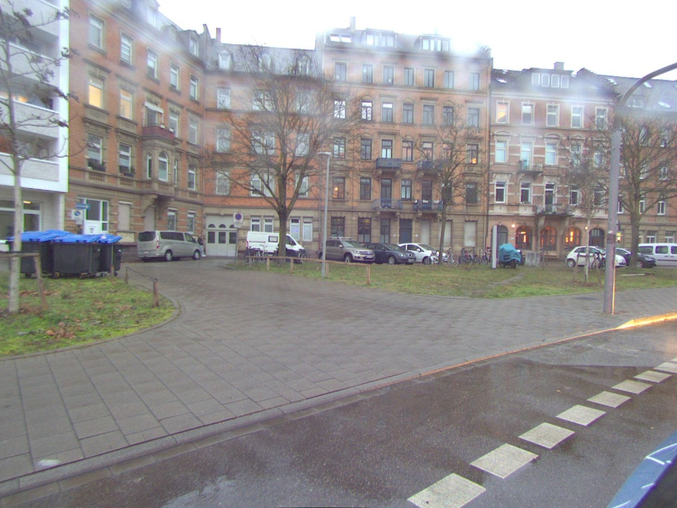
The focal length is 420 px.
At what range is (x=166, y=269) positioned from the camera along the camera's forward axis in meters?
19.3

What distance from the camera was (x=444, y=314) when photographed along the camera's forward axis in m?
8.76

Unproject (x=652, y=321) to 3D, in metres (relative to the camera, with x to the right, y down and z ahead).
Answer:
(7.15, 1.48, 9.89)

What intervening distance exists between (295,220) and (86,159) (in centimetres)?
1858

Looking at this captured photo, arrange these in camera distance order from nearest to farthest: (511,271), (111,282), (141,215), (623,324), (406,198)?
1. (623,324)
2. (111,282)
3. (511,271)
4. (141,215)
5. (406,198)

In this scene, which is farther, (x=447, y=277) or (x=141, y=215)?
(x=141, y=215)

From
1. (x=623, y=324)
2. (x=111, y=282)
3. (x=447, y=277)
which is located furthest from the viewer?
(x=447, y=277)

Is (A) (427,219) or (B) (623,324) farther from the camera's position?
(A) (427,219)

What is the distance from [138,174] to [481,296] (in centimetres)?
2600

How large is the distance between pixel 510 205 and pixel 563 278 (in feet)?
77.2

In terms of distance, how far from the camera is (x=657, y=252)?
30701mm

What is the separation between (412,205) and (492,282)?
23727mm

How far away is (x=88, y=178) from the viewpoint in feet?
83.2

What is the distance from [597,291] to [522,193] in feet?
94.8

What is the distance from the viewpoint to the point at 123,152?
28198 mm

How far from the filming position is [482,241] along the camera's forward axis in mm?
40411

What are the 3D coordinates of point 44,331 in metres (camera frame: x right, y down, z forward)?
(-4.33, 1.09, 6.03)

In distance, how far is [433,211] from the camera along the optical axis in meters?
39.6

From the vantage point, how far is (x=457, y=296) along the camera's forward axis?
11.5 metres

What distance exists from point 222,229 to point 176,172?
6256 millimetres

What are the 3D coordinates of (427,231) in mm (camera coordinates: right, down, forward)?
(8343, -2066, 39764)

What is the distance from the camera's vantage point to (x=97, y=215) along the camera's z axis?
86.3 ft

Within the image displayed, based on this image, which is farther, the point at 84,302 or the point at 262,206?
the point at 262,206
